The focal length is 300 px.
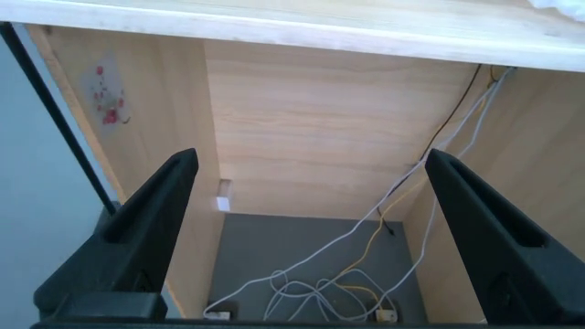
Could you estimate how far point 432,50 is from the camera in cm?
22.4

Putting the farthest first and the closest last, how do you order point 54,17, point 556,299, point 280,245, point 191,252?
point 280,245 > point 191,252 > point 54,17 > point 556,299

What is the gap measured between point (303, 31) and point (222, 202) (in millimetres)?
868

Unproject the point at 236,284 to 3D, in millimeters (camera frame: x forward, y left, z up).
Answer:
(1045, 191, -380)

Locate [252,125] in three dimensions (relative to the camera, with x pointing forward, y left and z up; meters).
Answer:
(0.905, 0.118, 0.136)

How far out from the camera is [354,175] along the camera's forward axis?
3.467ft

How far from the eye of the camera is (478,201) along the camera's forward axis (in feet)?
0.333

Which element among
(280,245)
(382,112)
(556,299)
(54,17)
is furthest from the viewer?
(280,245)

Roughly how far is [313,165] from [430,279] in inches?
21.20

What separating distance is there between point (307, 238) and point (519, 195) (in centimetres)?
68.4

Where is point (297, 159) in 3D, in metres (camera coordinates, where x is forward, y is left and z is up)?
(1.004, -0.015, 0.041)

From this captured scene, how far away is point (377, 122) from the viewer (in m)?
0.900

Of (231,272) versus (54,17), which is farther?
(231,272)

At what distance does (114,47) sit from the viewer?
0.359 meters

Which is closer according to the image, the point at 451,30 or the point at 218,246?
the point at 451,30

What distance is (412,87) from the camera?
81.8cm

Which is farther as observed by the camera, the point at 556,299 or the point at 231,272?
the point at 231,272

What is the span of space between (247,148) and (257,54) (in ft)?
1.020

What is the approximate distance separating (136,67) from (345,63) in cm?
51.2

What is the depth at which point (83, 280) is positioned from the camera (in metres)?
0.072

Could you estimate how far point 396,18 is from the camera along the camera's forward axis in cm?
23.9

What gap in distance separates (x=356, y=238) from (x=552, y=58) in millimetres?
1015

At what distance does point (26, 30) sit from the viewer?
24.9 cm
